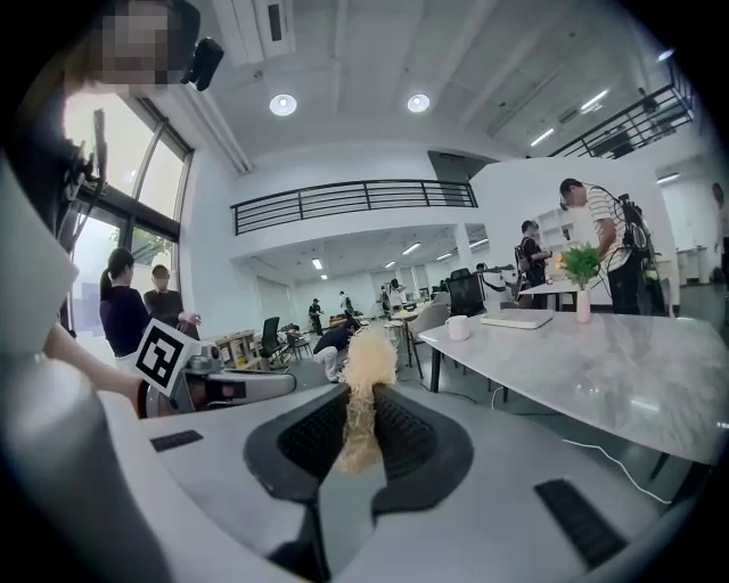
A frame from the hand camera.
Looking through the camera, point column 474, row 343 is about 0.58 metres away.
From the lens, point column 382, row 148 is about 3.55 metres away.
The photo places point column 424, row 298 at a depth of 5.38 metres.
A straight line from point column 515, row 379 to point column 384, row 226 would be 3.50 metres long.
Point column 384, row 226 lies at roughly 3.37 metres from the camera.
